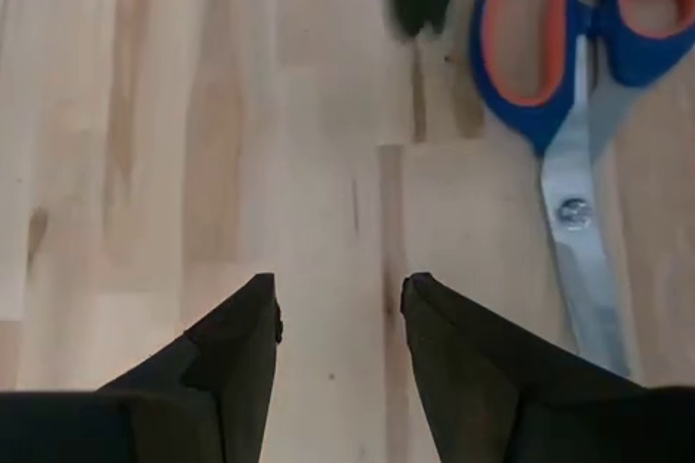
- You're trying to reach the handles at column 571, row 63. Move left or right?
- Hmm, right.
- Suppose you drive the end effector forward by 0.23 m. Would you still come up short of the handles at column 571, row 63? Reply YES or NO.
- NO
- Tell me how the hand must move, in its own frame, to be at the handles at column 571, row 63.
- Go 0.092 m to the right, 0.045 m up and 0.092 m forward.
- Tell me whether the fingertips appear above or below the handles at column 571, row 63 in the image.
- In the image, the fingertips are below the handles at column 571, row 63.
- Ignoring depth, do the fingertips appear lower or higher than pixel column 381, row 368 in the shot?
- The fingertips are higher in the shot.
